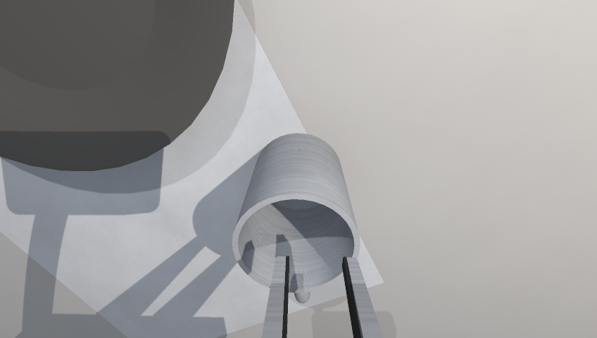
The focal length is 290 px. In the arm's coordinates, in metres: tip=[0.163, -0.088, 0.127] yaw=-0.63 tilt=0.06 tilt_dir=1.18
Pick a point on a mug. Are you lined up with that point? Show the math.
Mug: pixel (296, 220)
Spot straight below the gripper: (310, 167)
Error right in the picture ~ -0.010 m
Error up in the picture ~ -0.037 m
Picture right, in the arm's axes = (cos(yaw), sin(yaw)) = (cos(-0.63), sin(-0.63)) = (0.808, -0.589)
Picture up, in the arm's axes = (-sin(yaw), cos(yaw)) = (0.589, 0.808)
Move = error right * picture right + error up * picture up = -0.010 * (0.808, -0.589) + (-0.037) * (0.589, 0.808) = (-0.030, -0.024) m
New position = tip + move = (0.163, -0.088) + (-0.030, -0.024) = (0.133, -0.112) m
Distance to move = sqrt((-0.030)**2 + (-0.024)**2) = 0.038 m
Lined up (within 0.02 m)? 0.038 >= 0.02, so no
